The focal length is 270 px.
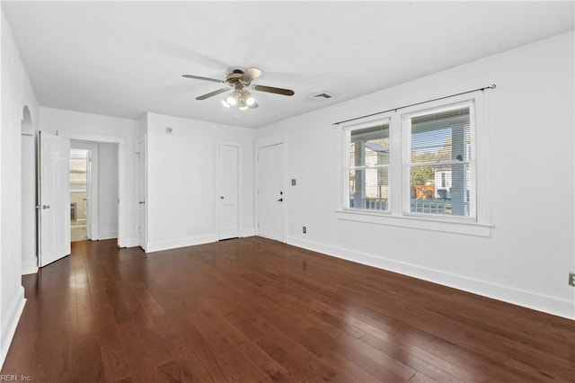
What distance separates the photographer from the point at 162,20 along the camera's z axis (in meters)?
2.24

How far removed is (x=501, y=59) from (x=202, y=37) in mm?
3038

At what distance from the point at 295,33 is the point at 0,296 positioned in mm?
3145

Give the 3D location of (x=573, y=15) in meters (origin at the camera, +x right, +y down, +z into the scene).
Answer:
(2.35, -1.45, 2.25)

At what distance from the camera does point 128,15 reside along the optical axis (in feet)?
7.16

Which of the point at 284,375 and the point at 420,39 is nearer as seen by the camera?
the point at 284,375

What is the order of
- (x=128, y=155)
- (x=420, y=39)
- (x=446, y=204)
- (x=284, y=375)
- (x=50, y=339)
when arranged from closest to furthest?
(x=284, y=375)
(x=50, y=339)
(x=420, y=39)
(x=446, y=204)
(x=128, y=155)

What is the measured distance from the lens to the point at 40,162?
4191mm

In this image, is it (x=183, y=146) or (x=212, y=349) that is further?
(x=183, y=146)

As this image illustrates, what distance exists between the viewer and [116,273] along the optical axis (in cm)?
380

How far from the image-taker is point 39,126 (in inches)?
182

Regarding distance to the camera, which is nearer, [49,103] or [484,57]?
[484,57]

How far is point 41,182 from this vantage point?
4191 millimetres

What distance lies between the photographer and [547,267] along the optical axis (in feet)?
8.58

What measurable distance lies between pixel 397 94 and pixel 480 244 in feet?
7.04

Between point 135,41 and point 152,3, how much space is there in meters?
0.68

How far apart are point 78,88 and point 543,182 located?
18.4ft

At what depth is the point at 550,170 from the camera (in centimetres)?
259

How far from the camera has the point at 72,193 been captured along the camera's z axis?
8703 millimetres

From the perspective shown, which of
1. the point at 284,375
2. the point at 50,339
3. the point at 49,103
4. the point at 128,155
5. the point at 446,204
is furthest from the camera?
the point at 128,155

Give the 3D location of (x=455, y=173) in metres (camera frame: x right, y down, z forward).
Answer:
(2.03, -0.22, 3.29)

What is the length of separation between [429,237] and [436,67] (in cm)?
205

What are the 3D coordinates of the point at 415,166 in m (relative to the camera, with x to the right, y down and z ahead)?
(1.71, -0.33, 3.66)
